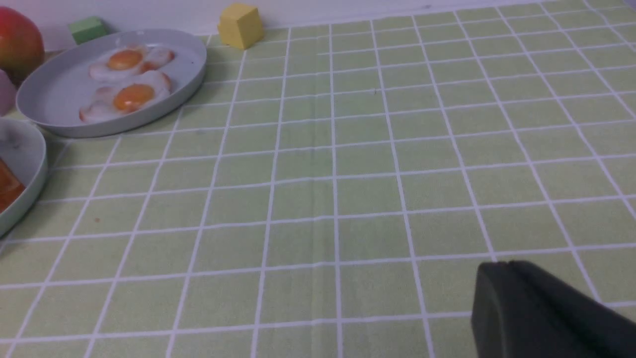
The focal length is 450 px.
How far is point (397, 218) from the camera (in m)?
0.305
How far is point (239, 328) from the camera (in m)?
0.258
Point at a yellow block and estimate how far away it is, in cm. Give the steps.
Pixel: (239, 26)
Edge pixels: (218, 31), (260, 20)
Size in pixels = √((260 − 218)² + (31 − 20)²) = 43 px
Actual size ≈ 4.8 cm
Distance from the camera = focal length × actual size / size in pixels = 450 × 4.8 / 43 = 50.2 cm
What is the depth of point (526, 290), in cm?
9.5
